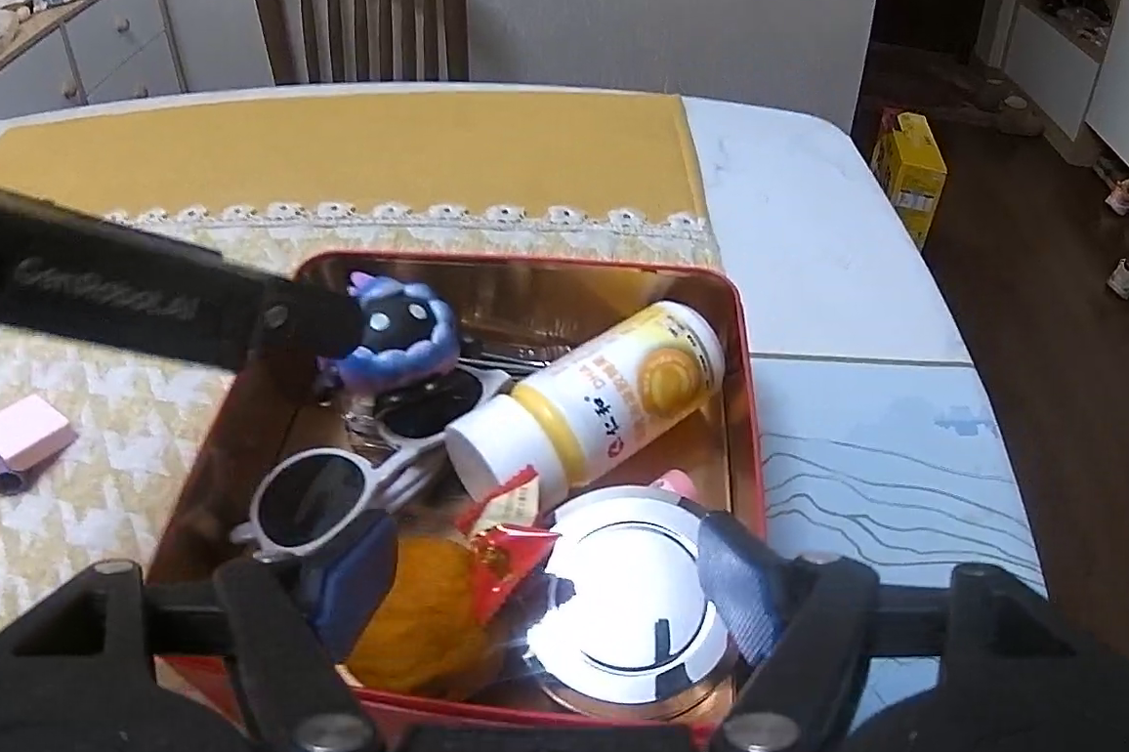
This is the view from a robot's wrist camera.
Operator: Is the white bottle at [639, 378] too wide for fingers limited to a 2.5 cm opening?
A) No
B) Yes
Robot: B) Yes
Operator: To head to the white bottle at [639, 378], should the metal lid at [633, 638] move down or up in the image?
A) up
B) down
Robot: A) up
